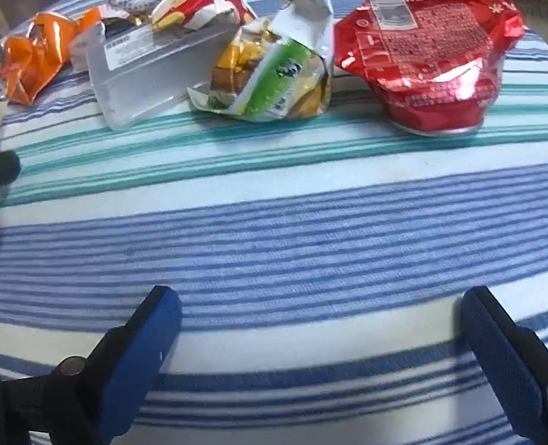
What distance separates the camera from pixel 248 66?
0.471 feet

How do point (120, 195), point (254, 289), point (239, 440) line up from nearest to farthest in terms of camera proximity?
point (239, 440) < point (254, 289) < point (120, 195)

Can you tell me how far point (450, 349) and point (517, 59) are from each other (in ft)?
0.644

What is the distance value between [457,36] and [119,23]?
194mm

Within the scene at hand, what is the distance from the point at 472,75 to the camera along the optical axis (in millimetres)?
124

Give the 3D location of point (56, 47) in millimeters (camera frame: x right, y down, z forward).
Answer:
(-166, -122, 208)

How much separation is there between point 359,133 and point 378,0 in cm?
7.1

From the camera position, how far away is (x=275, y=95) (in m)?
0.141

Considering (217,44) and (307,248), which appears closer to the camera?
(307,248)

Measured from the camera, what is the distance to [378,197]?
0.140 m

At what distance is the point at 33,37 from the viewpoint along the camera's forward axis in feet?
0.677

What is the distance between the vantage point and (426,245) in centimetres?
12.6

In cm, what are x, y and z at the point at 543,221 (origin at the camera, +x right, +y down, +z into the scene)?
(11.2, 0.2, 12.1)

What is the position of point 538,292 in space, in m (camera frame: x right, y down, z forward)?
(0.098, 0.029, 0.107)

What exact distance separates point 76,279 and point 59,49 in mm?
181

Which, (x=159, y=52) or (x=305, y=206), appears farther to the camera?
(x=159, y=52)

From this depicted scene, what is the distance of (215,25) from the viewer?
0.513ft

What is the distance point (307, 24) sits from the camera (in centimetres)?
13.7

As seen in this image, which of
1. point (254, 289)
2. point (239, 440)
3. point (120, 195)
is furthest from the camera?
point (120, 195)

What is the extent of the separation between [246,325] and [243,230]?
38 mm

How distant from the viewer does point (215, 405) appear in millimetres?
106

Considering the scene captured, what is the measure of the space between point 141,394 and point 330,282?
7.3cm

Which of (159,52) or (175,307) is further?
(159,52)
